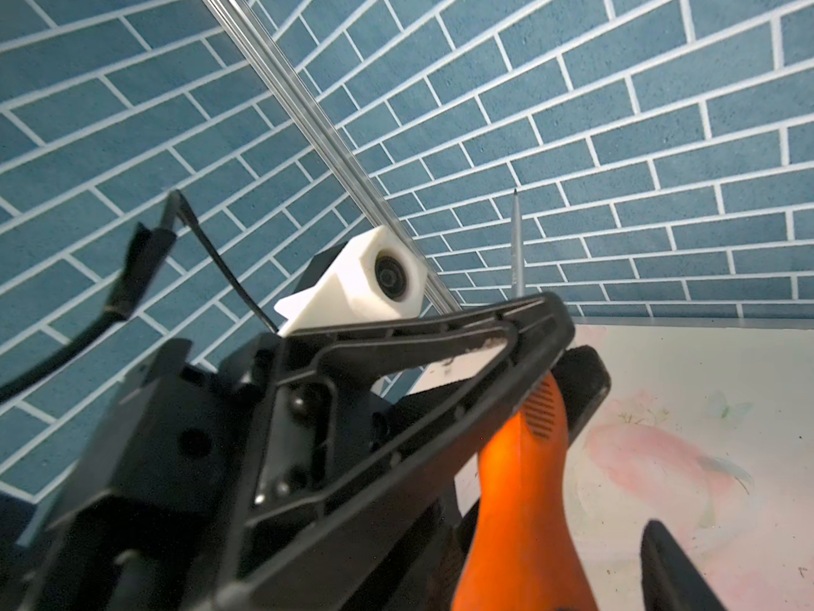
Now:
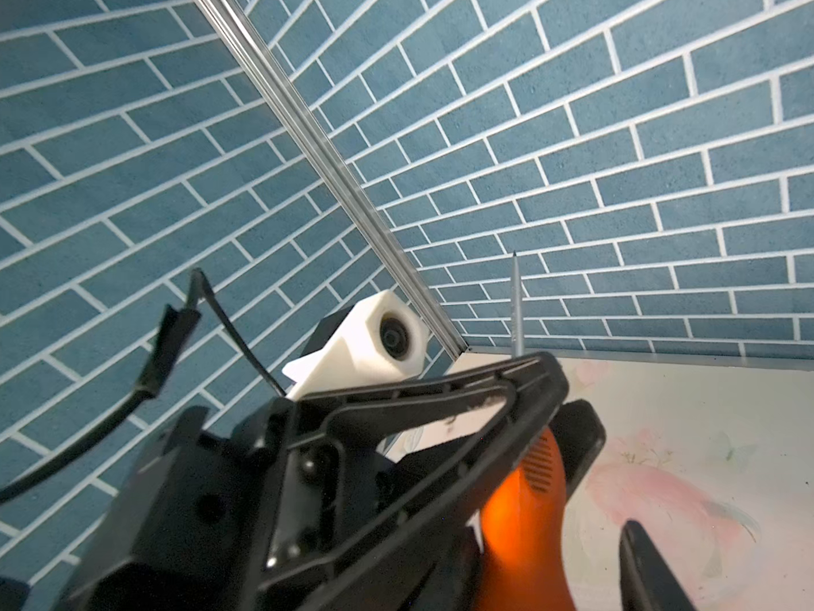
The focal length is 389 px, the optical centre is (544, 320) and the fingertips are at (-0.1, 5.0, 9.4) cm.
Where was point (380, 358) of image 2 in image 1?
[375, 298]
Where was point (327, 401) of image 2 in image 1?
[317, 338]
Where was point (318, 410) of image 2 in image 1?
[308, 347]
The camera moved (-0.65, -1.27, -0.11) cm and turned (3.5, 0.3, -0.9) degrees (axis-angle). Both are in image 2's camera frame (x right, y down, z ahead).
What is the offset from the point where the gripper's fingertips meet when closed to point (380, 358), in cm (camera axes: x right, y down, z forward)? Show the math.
Same point in image 1: (375, 298)
Lens distortion: small, but non-square pixels can throw off triangulation
Depth by eye ≈ 16.7 cm
Right of the camera = (x - centre x) · depth / focal length = (380 - 544) · 16.7 / 389 = -7.0 cm
Down from the camera = (y - centre y) · depth / focal length = (358 - 320) · 16.7 / 389 = 1.6 cm
Offset = (right, down, depth) - fingertips = (-7.0, 1.6, 16.7) - (-0.1, 5.0, 9.4) = (-6.9, -3.4, 7.3) cm
If I closed now, would that point be between the fingertips? no
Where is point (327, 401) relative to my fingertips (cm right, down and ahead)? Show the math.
Same point in image 1: (317, 338)
Lens distortion: small, but non-square pixels can throw off triangulation
Depth by eye ≈ 11.5 cm
Right of the camera ≈ -6.4 cm
Down from the camera ≈ 2.2 cm
Offset = (right, down, depth) - fingertips = (-6.4, 2.2, 11.5) - (-0.1, 5.0, 9.4) = (-6.3, -2.8, 2.1) cm
If I closed now, would that point be between the fingertips? no
